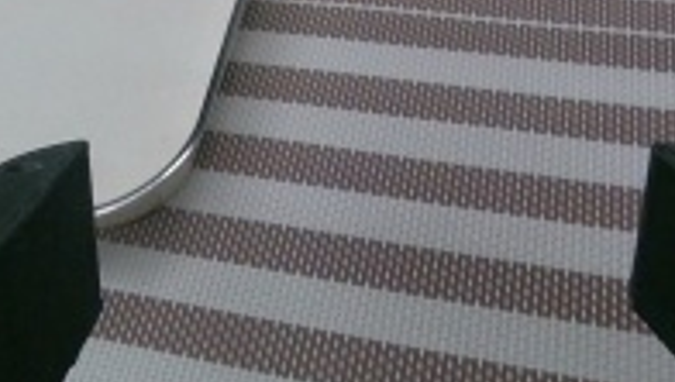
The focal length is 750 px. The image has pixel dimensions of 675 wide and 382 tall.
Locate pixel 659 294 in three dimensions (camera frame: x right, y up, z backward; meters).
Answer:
(0.039, -0.012, -0.093)

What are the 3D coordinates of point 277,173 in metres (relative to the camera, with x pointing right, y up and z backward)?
(-0.015, 0.004, -0.183)

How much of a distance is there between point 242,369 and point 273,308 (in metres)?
0.015

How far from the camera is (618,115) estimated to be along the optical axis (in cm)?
18.2

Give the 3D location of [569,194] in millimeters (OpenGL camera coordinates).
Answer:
(53, -1, -173)

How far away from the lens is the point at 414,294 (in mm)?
165

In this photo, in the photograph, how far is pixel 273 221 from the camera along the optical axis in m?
0.176

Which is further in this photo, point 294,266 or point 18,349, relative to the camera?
point 294,266

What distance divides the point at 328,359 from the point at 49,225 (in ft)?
0.300

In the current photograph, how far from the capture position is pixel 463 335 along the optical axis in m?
0.160

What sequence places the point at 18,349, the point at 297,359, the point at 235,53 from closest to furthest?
the point at 18,349, the point at 297,359, the point at 235,53

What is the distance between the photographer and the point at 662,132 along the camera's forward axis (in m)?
0.178

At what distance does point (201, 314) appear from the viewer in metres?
0.167

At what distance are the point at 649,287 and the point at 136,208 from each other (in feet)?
0.370

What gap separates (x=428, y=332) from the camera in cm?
16.1

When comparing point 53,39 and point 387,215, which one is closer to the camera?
point 387,215

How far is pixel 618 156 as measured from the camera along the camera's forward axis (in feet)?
0.579

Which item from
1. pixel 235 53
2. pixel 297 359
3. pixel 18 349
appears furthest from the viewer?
pixel 235 53

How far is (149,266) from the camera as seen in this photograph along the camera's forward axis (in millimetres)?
174

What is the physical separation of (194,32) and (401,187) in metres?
0.077

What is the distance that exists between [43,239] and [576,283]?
4.68 inches

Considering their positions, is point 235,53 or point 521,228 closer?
point 521,228

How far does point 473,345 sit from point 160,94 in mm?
103
